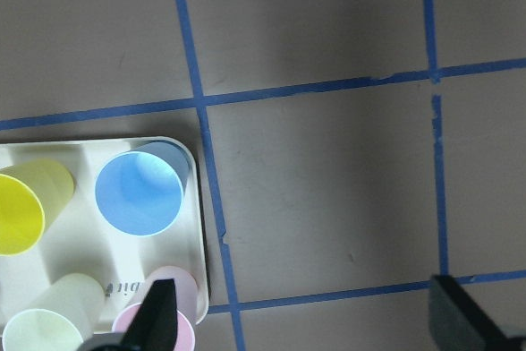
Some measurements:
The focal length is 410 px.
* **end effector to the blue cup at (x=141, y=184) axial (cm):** 25.8
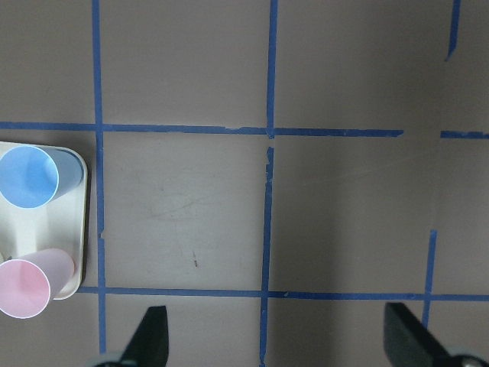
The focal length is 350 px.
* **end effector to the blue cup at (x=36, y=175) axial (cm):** 32.5
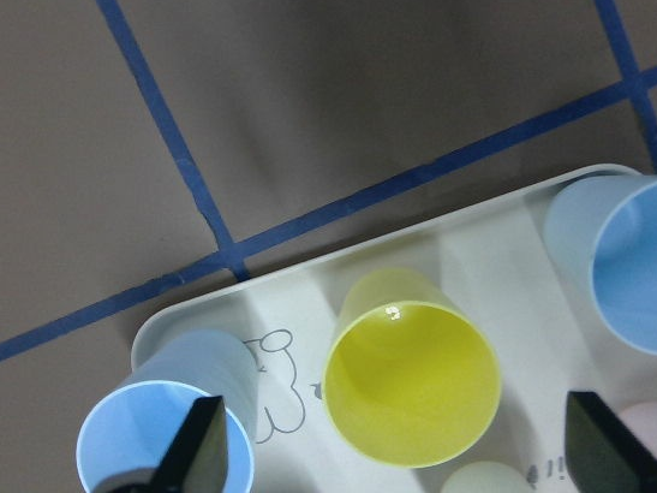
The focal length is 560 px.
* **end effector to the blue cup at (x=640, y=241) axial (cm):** 13.7
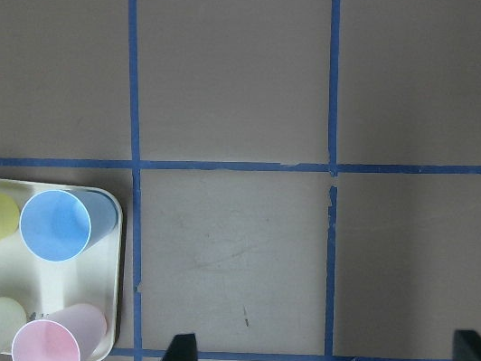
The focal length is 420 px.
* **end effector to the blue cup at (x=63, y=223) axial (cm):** 33.5
